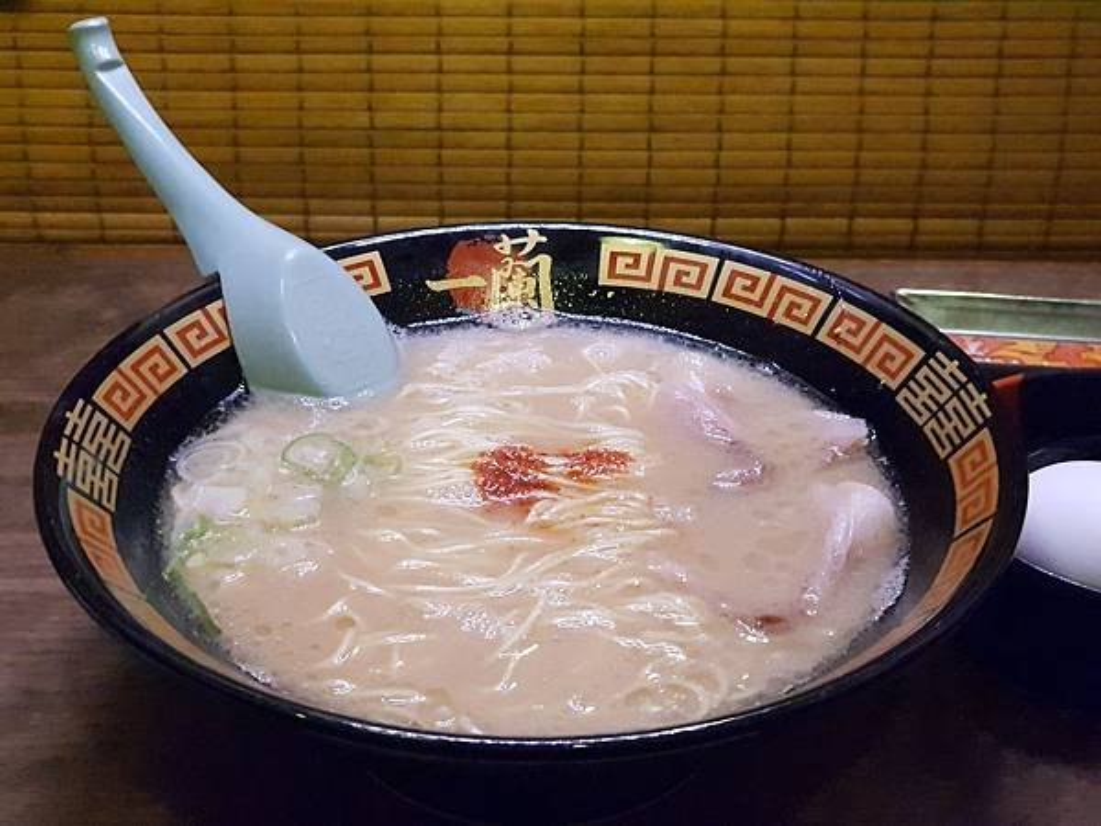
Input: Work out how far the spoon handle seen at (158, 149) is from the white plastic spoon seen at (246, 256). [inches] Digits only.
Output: 1.6
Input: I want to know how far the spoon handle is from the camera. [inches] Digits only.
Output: 20.4
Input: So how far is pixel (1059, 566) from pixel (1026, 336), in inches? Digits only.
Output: 6.4
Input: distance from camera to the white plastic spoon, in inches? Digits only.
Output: 19.9
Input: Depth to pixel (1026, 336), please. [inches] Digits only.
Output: 22.7
